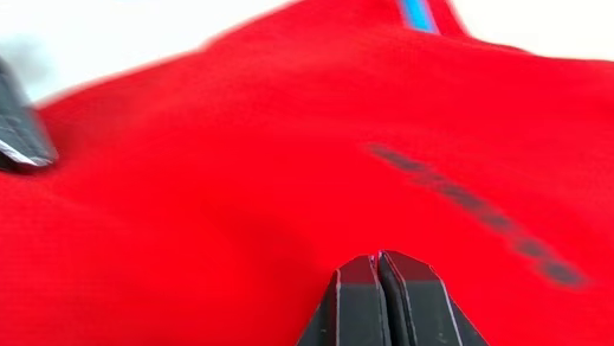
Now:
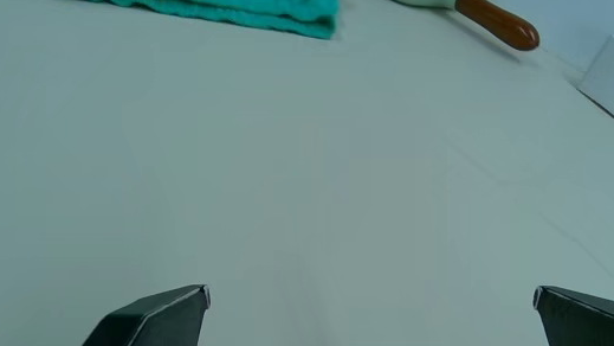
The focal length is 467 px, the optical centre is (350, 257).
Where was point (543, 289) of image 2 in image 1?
on the gripper
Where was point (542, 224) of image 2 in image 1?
out of view
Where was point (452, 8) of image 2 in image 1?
out of view
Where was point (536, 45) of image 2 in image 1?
out of view
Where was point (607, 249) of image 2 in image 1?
out of view
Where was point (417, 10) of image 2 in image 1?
out of view
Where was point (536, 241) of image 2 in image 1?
out of view
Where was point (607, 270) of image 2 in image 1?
out of view
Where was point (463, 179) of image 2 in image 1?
out of view
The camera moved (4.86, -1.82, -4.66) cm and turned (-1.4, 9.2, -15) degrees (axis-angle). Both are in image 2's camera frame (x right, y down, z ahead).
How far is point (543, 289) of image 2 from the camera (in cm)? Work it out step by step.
Same point in image 1: it moves with the camera, so can't triangulate
Depth by eye ≈ 10.1 cm
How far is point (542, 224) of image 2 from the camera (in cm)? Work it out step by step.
Same point in image 1: out of view, so can't triangulate
Depth by eye ≈ 28.6 cm
